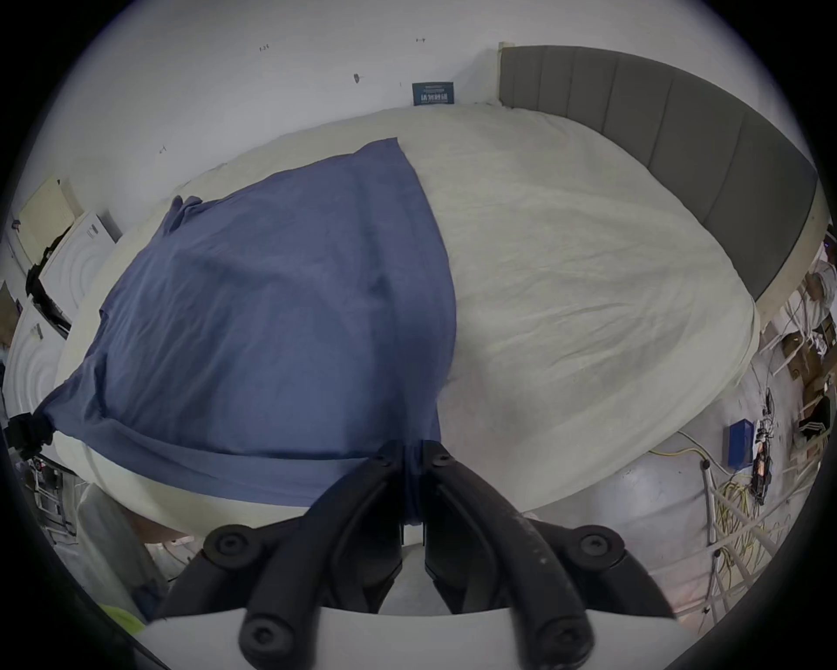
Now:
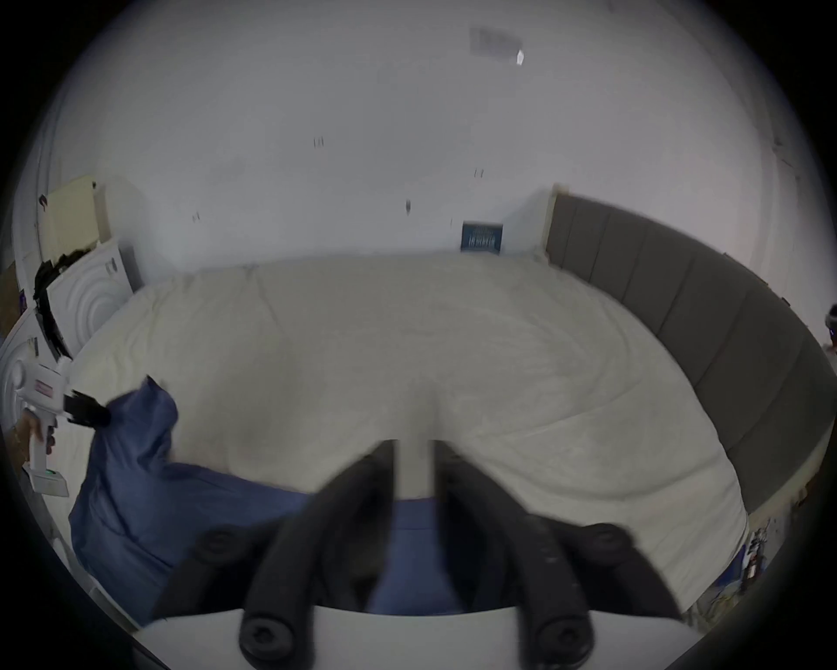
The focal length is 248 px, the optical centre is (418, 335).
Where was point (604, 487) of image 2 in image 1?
[533, 186]
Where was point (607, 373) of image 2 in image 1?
[539, 143]
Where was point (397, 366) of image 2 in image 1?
[340, 152]
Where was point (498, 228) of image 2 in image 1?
[449, 84]
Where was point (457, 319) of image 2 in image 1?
[396, 128]
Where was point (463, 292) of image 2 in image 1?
[406, 119]
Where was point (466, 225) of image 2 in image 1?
[415, 86]
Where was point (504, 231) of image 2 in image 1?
[455, 87]
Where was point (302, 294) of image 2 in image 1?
[266, 155]
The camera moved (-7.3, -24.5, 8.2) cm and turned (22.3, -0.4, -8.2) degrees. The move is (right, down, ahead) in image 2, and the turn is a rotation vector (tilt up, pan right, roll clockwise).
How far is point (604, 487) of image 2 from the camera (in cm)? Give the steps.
Same point in image 1: (533, 186)
Lens distortion: too large to triangulate
Depth by eye ≈ 21.5 cm
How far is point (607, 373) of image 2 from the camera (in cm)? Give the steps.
Same point in image 1: (539, 143)
Lens distortion: too large to triangulate
Depth by eye ≈ 36.6 cm
